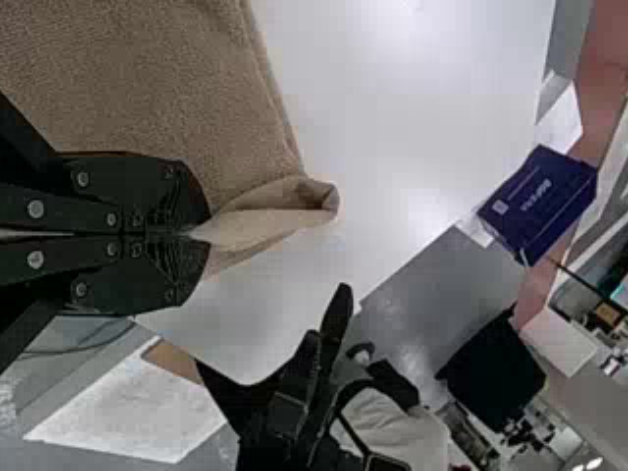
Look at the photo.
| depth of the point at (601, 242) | 5.616m. |
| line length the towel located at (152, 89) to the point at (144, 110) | 0.016m. |
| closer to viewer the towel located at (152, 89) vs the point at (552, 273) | The towel located at (152, 89). |
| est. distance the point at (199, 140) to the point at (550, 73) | 2.154m. |
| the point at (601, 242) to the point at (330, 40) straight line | 6.636m. |
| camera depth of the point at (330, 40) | 0.363m. |
